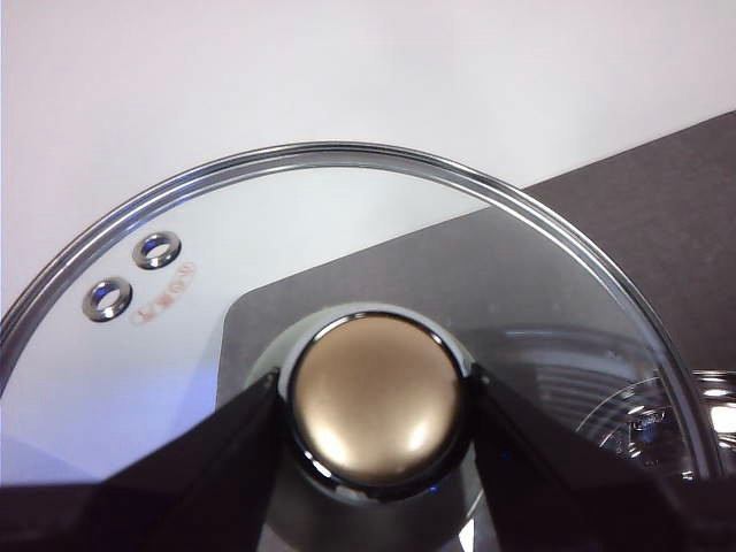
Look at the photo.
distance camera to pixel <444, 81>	69.9 centimeters
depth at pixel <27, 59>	72.1 centimeters
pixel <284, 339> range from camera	13.9 centimeters
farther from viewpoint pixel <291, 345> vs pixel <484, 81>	Pixel <484, 81>
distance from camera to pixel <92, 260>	19.9 centimeters
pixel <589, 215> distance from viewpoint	74.7 centimeters
